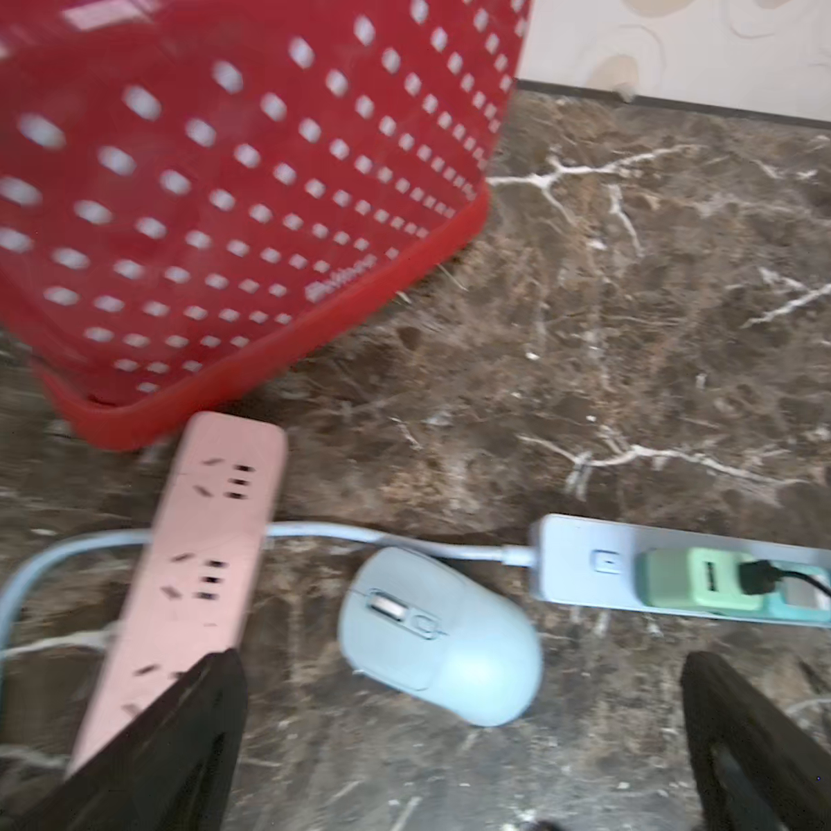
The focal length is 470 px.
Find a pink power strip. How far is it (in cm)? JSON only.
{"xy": [184, 610], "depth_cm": 19.9}
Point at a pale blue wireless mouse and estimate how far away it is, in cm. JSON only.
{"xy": [433, 636], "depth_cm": 22.0}
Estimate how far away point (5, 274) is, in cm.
13.4
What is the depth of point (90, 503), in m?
0.234
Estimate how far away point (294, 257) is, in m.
0.209
